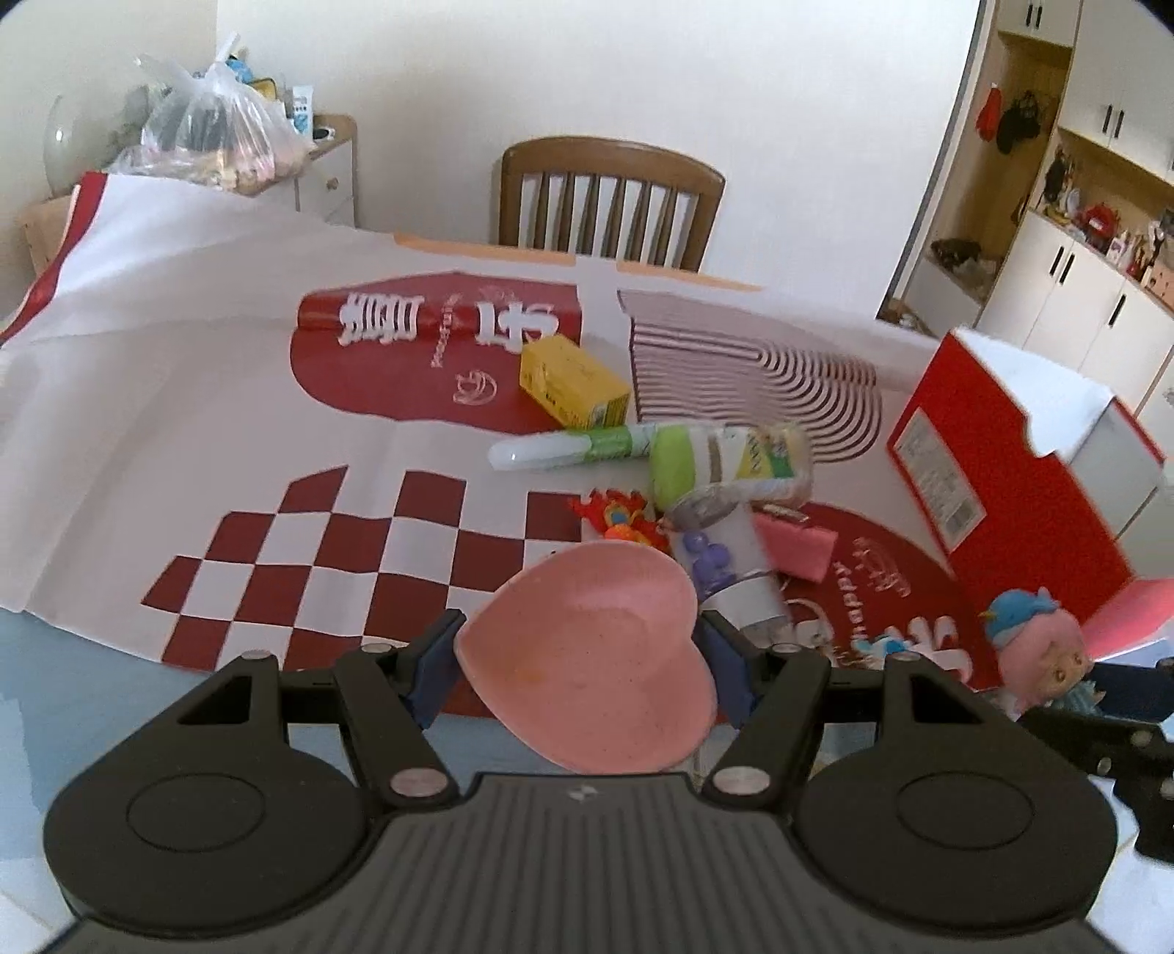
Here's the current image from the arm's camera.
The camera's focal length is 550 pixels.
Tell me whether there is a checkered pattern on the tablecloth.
Yes, part of the tablecloth has a checkered pattern.
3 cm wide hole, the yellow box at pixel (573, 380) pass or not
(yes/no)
no
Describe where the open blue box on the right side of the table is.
The open box on the right side of the table is red with a white interior, not blue.
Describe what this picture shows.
A black gripper holds an item above a table with a patterned cloth, where containers, small toys and boxes are scattered, with a chair and cabinets in the background.
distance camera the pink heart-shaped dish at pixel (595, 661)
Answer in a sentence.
In this image, the depth of the pink heart-shaped dish at pixel (595, 661) is roughly 12.6 cm.
